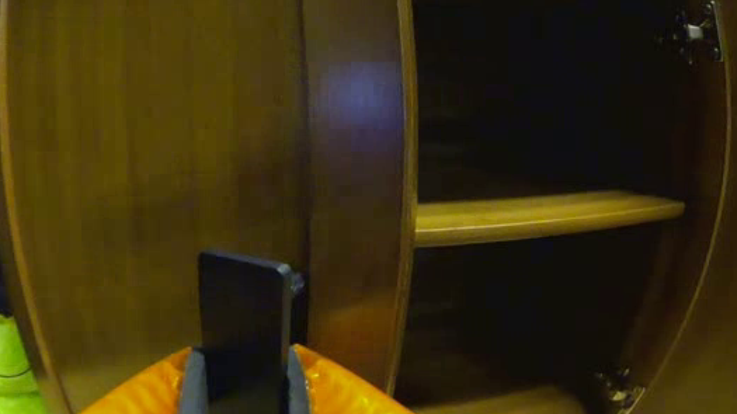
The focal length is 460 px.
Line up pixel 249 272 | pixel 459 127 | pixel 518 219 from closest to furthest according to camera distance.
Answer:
1. pixel 249 272
2. pixel 518 219
3. pixel 459 127

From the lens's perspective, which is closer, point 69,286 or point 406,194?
point 406,194

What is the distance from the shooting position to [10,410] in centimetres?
37.4

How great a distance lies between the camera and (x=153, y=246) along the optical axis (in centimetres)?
18.6

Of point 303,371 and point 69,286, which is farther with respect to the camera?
point 69,286

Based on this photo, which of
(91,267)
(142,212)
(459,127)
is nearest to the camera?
(142,212)

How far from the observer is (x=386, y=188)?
0.144 meters

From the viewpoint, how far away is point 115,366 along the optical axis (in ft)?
0.754

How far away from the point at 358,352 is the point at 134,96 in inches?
6.02

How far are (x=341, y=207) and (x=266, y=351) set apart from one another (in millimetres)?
59

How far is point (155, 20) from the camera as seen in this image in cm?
15.5

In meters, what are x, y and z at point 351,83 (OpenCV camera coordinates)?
(-0.004, -0.044, 0.138)

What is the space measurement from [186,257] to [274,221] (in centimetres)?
5.0

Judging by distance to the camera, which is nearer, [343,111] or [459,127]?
[343,111]

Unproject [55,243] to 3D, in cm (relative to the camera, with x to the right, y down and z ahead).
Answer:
(-18.3, 3.2, 22.1)

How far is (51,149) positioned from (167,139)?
9.8 cm

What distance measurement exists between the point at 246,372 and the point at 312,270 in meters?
0.048

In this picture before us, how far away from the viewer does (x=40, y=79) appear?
19.2 cm

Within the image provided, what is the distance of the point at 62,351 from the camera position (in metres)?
0.256

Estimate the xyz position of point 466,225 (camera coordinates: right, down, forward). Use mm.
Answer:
(68, 15, 304)

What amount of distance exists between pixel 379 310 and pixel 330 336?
2.4 cm

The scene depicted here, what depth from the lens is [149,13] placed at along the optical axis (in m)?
0.155

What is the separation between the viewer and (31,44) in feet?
0.616
